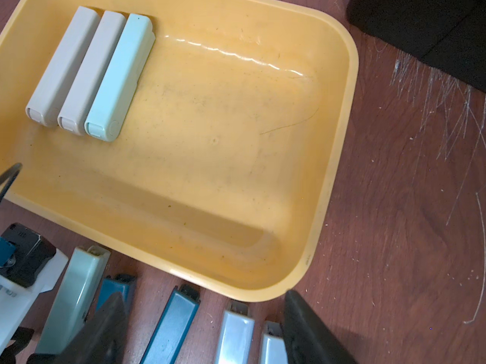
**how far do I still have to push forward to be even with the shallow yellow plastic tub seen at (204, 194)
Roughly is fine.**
about 7in

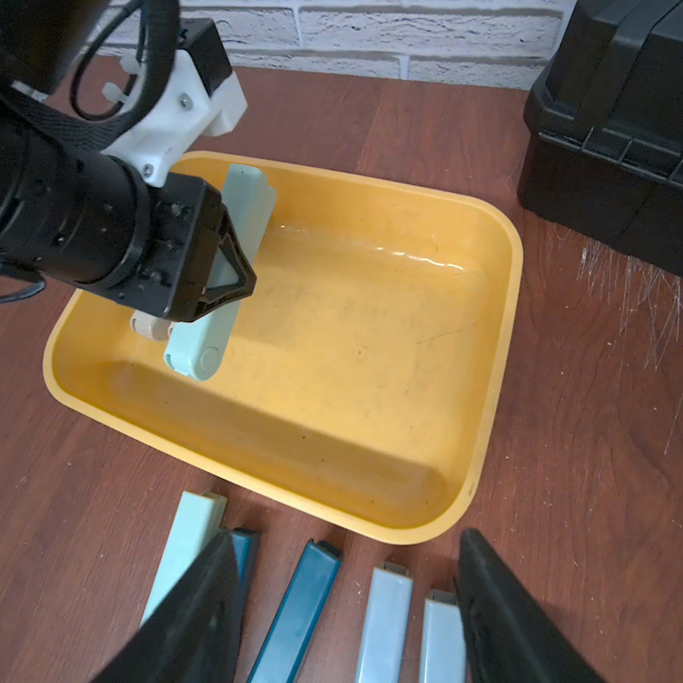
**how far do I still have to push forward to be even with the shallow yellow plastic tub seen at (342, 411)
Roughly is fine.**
about 8in

